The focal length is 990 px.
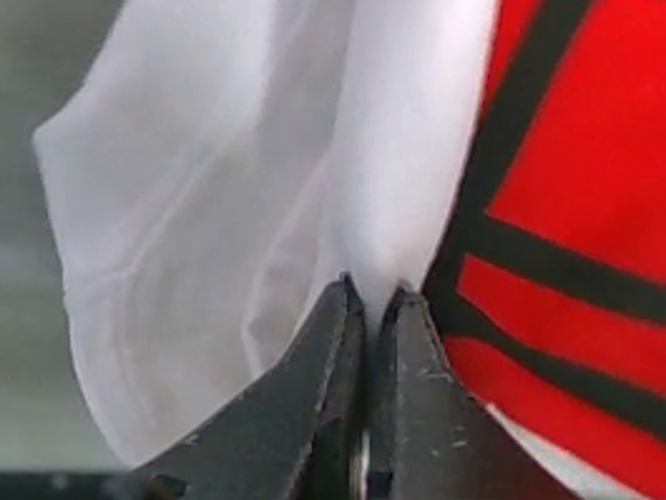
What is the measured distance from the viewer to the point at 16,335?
6.29 inches

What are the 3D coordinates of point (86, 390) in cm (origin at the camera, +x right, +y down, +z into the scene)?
(-3.9, 2.2, 16.3)

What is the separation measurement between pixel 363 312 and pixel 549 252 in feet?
0.179

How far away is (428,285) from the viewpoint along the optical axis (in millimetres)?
172

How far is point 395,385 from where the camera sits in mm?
103

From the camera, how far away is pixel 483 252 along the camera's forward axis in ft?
0.565

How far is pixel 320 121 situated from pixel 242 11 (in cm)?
2.1

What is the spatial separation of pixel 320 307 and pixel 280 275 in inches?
1.13

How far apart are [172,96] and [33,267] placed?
0.034 m

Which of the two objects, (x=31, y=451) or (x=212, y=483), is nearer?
(x=212, y=483)

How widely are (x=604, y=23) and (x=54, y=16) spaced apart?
9.0 cm

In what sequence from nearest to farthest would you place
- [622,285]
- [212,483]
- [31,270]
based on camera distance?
1. [212,483]
2. [31,270]
3. [622,285]

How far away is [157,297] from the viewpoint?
0.528ft

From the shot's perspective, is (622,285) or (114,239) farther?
(622,285)

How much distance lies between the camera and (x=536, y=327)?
17.8 cm

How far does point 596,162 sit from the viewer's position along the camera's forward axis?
0.172 metres

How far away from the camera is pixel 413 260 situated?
0.148 metres

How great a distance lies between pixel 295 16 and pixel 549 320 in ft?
0.234

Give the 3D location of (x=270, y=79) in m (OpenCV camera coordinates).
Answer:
(-0.010, -0.027, 0.155)

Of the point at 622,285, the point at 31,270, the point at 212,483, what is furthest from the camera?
the point at 622,285

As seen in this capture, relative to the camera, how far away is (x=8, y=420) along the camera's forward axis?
16.3cm

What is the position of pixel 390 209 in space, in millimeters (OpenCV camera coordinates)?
(9, -6, 146)
